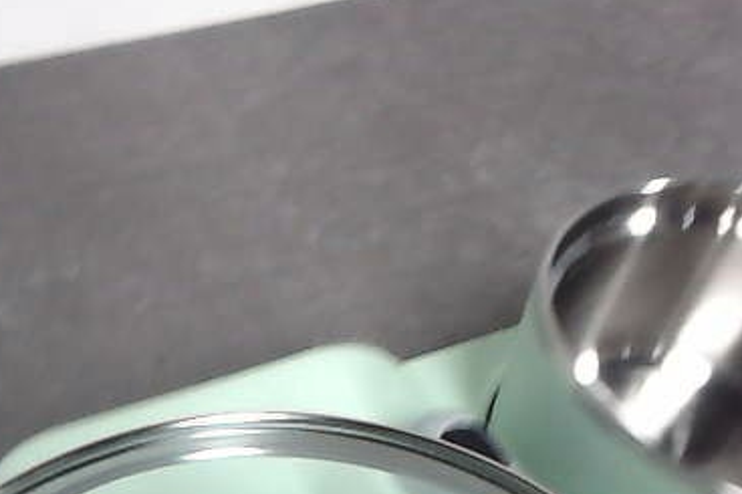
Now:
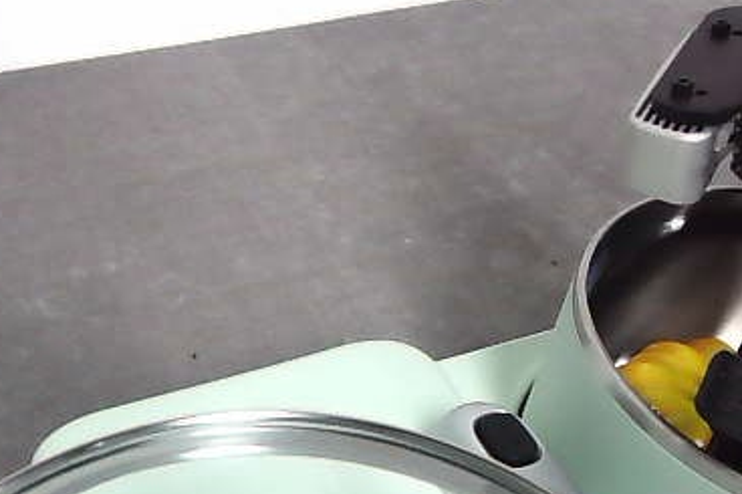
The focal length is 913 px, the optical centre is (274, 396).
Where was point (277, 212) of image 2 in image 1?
[241, 209]
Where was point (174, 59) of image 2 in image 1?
[133, 53]
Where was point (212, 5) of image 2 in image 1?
out of view
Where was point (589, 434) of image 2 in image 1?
[556, 435]
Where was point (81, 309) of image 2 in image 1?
[43, 315]
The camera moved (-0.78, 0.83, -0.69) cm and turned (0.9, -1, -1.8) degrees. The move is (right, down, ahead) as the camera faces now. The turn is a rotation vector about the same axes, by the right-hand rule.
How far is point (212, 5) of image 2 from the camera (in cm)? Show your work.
In image 1: out of view, so can't triangulate
Depth ≈ 65.0 cm
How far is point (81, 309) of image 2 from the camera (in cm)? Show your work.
In image 1: (43, 315)
Lens distortion: small
Corrected for the turn = (43, 315) rotated by (-0.9, 1, 1.8) degrees = (63, 323)
Disparity in x = 63 − 81 = -18 px
Pixels from centre = 63 − 274 = -211 px
Depth = (focal length × move right − pixels from centre × move ahead) ÷ disparity = (913 × (-0.78) − (-211) × (-0.69)) ÷ (-18) = (-712.14 − 145.59) ÷ (-18) = -857.73 ÷ (-18) = 47.7 cm
